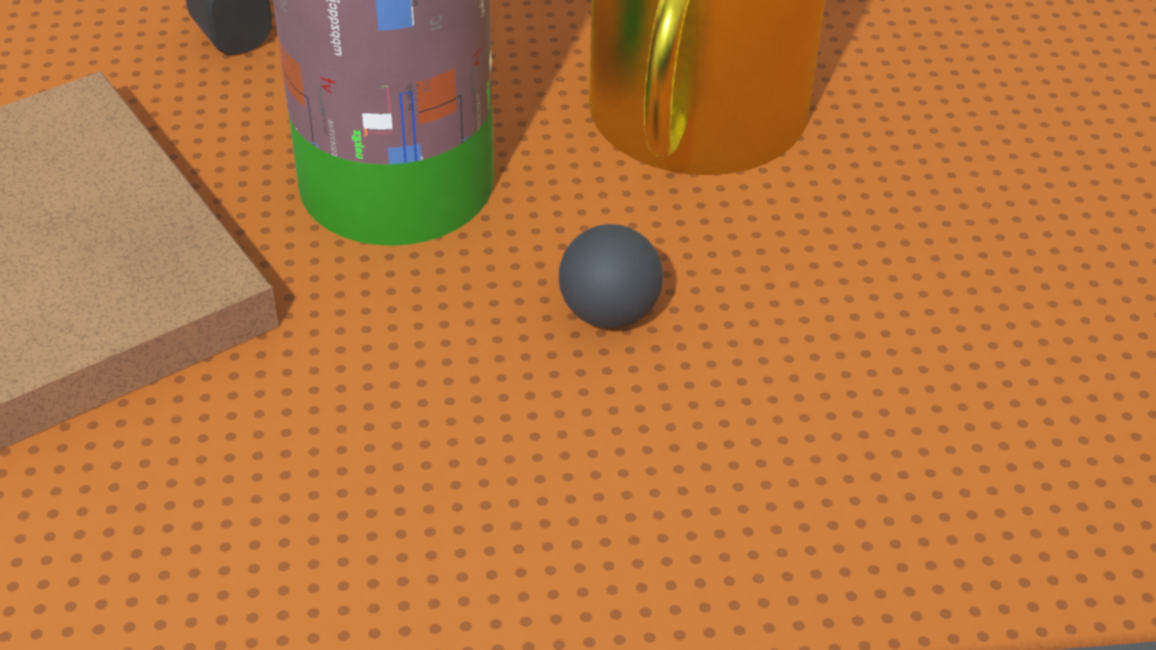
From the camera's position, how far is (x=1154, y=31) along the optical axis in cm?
74.1

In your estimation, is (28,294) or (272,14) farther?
(272,14)

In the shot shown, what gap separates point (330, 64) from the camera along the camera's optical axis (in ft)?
1.906

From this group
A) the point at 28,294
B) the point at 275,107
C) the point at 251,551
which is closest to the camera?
the point at 251,551

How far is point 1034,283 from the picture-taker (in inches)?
24.75

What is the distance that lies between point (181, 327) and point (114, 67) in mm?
181

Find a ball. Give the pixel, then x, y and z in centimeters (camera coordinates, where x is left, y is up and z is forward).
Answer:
[610, 276], at (-1.1, 1.7, 58.2)

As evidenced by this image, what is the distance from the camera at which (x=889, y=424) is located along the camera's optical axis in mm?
579

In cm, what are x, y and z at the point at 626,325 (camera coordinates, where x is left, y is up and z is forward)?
(-1.7, 0.0, 59.7)

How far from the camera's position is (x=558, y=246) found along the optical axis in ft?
2.095

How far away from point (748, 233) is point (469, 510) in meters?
0.167

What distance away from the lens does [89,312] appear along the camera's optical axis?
0.580 meters

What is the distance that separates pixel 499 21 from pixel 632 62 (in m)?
0.114

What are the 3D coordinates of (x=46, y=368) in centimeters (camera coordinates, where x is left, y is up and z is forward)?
(17.5, -1.4, 56.2)

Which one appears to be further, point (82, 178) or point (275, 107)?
point (275, 107)

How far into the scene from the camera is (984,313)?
2.026 ft

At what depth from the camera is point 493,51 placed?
72.2cm

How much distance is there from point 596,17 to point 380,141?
10.8cm
